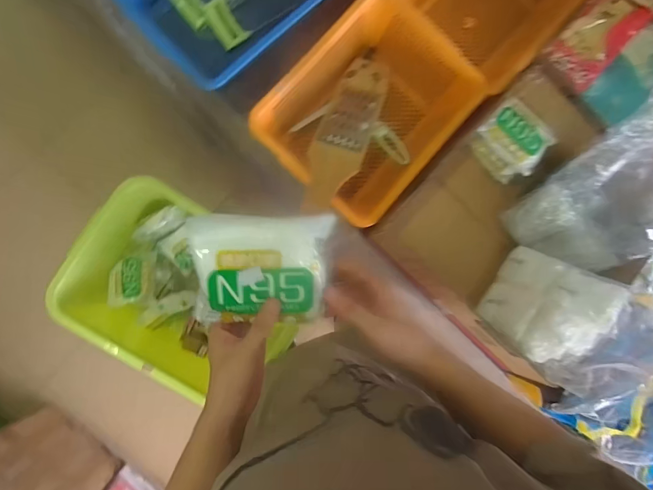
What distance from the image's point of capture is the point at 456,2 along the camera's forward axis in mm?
873

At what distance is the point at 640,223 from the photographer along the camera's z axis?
68.6cm

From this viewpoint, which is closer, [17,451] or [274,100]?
[274,100]

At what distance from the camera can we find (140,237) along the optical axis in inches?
37.09

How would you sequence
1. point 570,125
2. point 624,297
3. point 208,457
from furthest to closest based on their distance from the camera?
point 570,125 > point 624,297 > point 208,457

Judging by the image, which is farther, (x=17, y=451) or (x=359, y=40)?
(x=17, y=451)

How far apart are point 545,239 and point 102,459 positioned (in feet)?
4.789

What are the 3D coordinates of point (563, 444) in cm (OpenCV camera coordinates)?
(22.0, 18.6, 34.5)

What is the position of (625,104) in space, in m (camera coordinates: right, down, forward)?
(0.608, -0.284, 0.775)

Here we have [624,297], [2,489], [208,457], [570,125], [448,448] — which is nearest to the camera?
[448,448]

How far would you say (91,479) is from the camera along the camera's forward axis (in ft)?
3.811

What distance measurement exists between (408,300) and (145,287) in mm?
702

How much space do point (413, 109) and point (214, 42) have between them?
43.1cm

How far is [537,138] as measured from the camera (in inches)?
28.72

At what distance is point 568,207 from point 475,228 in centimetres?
17.8

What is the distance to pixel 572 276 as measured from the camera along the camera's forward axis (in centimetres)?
68.0

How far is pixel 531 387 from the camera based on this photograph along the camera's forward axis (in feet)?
2.351

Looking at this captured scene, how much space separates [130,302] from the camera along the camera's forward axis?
0.956 m

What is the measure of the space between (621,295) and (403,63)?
587mm

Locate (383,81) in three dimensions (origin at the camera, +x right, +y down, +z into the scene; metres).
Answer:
(0.111, -0.318, 0.748)

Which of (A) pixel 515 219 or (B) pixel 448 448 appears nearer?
(B) pixel 448 448

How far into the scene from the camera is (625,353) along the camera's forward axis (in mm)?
612

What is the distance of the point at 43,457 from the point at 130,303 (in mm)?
592
